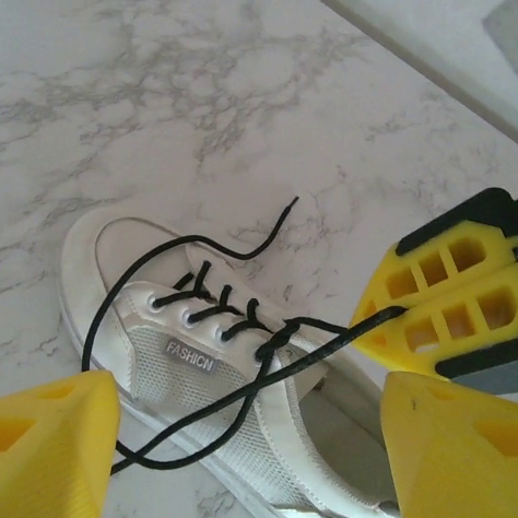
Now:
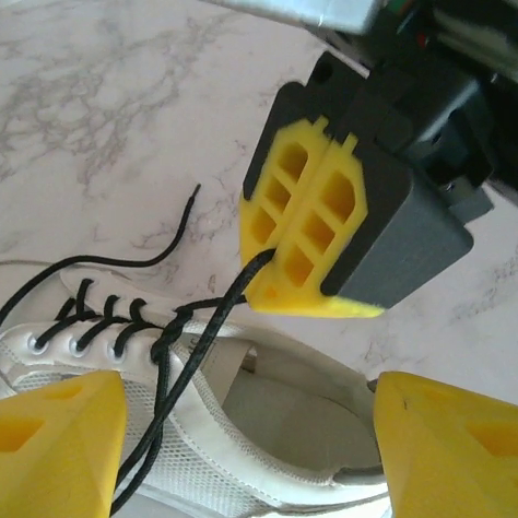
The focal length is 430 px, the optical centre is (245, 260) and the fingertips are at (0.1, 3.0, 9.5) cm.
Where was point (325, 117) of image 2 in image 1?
out of view
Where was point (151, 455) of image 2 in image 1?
[229, 432]
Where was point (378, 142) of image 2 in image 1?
out of view
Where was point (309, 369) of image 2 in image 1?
[368, 405]
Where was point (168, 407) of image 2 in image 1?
[252, 397]
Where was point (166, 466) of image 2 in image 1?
[236, 443]
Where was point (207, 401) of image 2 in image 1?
[292, 406]
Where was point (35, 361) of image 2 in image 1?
[150, 317]
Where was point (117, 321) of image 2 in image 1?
[231, 311]
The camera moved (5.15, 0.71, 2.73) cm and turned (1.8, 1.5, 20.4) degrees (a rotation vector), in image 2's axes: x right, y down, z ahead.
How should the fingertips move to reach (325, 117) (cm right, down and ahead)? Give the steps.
In image 1: out of view, so can't triangulate
Depth ≈ 11.0 cm
Right of the camera = (x - centre x) × depth / focal length = (325 - 245) × 11.0 / 430 = 2.0 cm
Down from the camera = (y - centre y) × depth / focal length = (117 - 260) × 11.0 / 430 = -3.7 cm
From the fingertips = (right, down, depth) - fingertips = (2.0, -3.7, 11.0) - (0.1, 3.0, 9.5) = (1.9, -6.7, 1.5) cm
Between the fingers? no
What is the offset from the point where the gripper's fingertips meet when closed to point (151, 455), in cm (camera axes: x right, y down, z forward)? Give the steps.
In image 1: (229, 432)
Lens distortion: small
Without the rotation = (229, 432) rotated by (-1.8, -1.5, -20.4) degrees = (282, 444)
Parallax in x = 282 - 151 = 131 px
Pixels from centre = 282 - 245 = 37 px
Depth = (focal length × move right - pixels from centre × move ahead) / parallax = (430 × 5.15 - 37 × 2.73) / 131 = (2214.5 - 101.01) / 131 = 2113.49 / 131 = 16.1 cm
Right of the camera = (x - centre x) × depth / focal length = (151 - 245) × 16.1 / 430 = -3.5 cm
Down from the camera = (y - centre y) × depth / focal length = (455 - 260) × 16.1 / 430 = 7.3 cm
From the fingertips = (right, down, depth) - fingertips = (-3.5, 7.3, 16.1) - (0.1, 3.0, 9.5) = (-3.6, 4.3, 6.6) cm
Between the fingers? no
